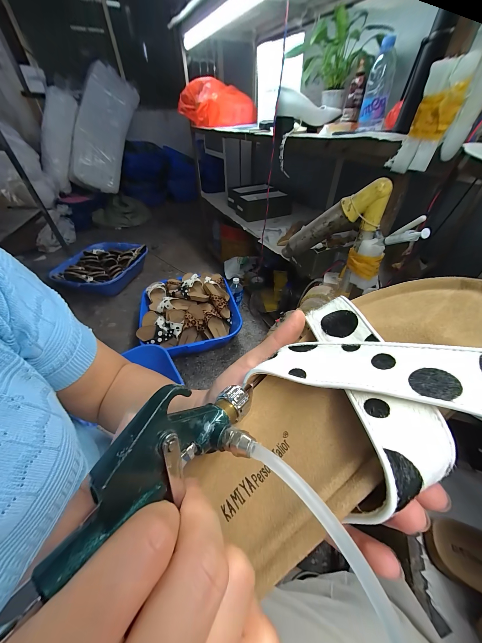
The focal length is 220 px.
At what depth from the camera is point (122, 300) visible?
1.54 metres

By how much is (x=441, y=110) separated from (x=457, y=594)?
738 millimetres

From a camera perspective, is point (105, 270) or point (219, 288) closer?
point (219, 288)

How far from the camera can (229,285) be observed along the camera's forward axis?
1.36 meters

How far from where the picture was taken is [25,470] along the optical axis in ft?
0.51

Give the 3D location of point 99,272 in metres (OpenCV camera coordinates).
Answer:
(-0.984, -0.343, 1.525)

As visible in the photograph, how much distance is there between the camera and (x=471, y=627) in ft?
0.88

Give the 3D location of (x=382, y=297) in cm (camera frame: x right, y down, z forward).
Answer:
(10.9, -1.9, 16.9)

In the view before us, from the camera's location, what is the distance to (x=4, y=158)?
5.521 ft

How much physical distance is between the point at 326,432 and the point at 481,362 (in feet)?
0.26

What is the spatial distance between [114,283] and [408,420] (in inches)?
70.29

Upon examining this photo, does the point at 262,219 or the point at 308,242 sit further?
the point at 262,219

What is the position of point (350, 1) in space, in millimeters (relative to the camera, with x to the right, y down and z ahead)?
(418, -1222, 838)

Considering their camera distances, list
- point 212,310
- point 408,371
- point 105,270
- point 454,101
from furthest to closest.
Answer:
1. point 105,270
2. point 212,310
3. point 454,101
4. point 408,371

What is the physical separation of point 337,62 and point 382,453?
3.690 ft

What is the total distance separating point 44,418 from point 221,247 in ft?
6.01

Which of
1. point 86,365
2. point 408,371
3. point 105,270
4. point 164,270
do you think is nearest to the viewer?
point 408,371

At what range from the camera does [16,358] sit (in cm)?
16.9

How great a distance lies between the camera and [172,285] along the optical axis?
4.298 ft

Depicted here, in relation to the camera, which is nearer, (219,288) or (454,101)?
(454,101)

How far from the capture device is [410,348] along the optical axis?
11.5cm

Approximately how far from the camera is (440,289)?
0.15 meters
